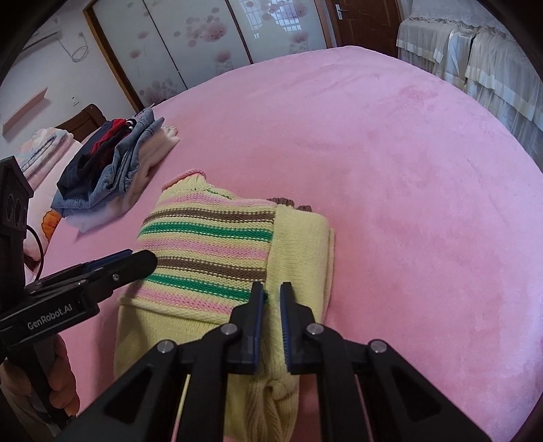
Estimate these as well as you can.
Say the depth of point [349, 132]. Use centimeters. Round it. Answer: ~24 centimeters.
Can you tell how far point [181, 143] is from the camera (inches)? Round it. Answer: ~16 inches.
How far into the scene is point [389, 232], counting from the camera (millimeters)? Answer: ~149 millimeters.
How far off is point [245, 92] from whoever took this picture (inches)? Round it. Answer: ~20 inches.
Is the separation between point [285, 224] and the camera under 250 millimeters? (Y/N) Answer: Y.
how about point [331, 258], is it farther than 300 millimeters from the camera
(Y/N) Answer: N.
